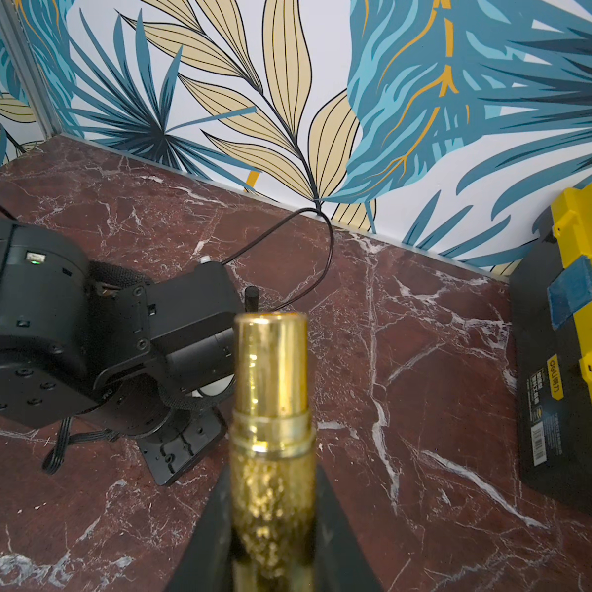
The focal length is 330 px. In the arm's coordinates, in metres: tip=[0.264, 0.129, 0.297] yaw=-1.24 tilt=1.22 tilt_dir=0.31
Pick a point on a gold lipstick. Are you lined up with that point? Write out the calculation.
Gold lipstick: at (271, 369)
Where the gripper would land, going straight down: (271, 481)
Error right in the picture ≈ -0.003 m
Error up in the picture ≈ 0.010 m
Picture right, in the arm's axes = (cos(yaw), sin(yaw)) = (cos(-1.24), sin(-1.24)) = (0.325, -0.946)
Picture up, in the arm's axes = (-sin(yaw), cos(yaw)) = (0.946, 0.325)
Move = error right × picture right + error up × picture up = -0.003 × (0.325, -0.946) + 0.010 × (0.946, 0.325) = (0.008, 0.006) m
Target = tip + move = (0.264, 0.129) + (0.008, 0.006) = (0.272, 0.135) m
Distance to move = √(0.008² + 0.006²) = 0.010 m
Lined up (within 0.02 m)? 0.010 < 0.02, so yes
